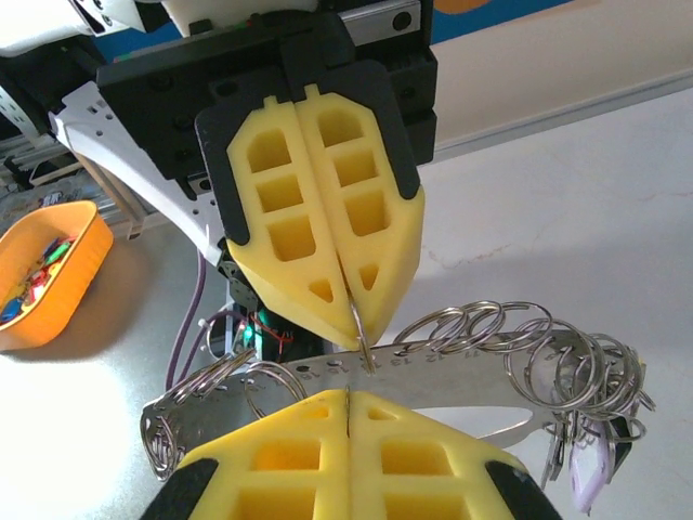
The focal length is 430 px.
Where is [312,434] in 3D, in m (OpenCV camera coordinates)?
(-0.005, 0.030, 0.072)

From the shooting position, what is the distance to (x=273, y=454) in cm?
7.2

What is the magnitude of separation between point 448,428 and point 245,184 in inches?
2.86

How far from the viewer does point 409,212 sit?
0.11 meters

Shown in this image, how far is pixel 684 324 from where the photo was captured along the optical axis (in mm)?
397

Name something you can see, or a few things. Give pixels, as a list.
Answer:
- keyring (434,377)

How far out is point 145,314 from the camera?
574mm

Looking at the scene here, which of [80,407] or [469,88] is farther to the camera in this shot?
[469,88]

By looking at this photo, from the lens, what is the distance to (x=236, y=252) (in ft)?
0.34

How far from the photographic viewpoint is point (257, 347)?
1.606ft

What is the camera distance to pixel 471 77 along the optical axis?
2.179 ft

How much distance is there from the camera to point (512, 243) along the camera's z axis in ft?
1.66

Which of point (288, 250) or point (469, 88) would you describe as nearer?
point (288, 250)

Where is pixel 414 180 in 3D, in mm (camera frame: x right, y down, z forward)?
(18, -20, 107)

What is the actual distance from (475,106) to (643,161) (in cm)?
26.6

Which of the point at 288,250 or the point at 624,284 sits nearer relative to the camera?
the point at 288,250

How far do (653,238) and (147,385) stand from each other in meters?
0.60

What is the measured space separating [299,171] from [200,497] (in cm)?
7.4
